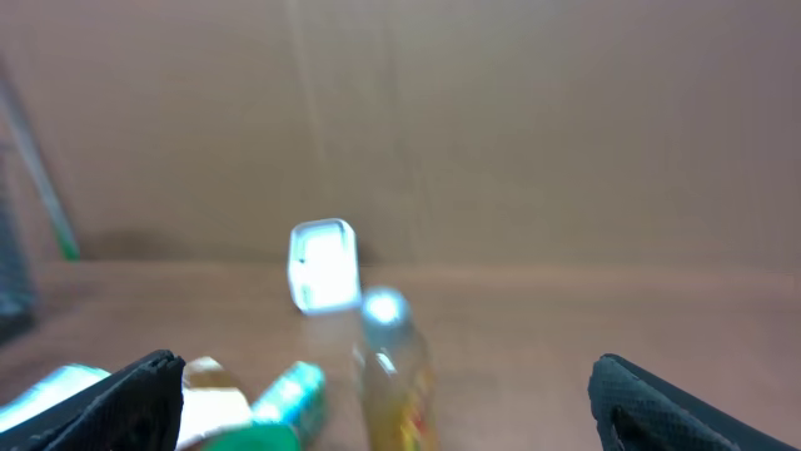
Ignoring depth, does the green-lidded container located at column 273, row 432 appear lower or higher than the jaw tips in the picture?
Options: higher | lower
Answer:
lower
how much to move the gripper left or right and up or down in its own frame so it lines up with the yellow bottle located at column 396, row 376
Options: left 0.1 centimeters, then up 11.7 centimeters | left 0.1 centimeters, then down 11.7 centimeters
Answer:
left 0.1 centimeters, then down 11.7 centimeters
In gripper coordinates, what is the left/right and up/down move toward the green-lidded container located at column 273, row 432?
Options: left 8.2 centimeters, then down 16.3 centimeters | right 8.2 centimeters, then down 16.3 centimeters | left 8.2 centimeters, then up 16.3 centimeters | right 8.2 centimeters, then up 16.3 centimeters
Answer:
left 8.2 centimeters, then down 16.3 centimeters
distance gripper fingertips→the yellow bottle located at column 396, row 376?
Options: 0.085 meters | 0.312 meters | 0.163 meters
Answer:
0.163 meters
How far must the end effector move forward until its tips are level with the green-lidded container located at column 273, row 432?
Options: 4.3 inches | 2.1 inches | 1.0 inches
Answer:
4.3 inches
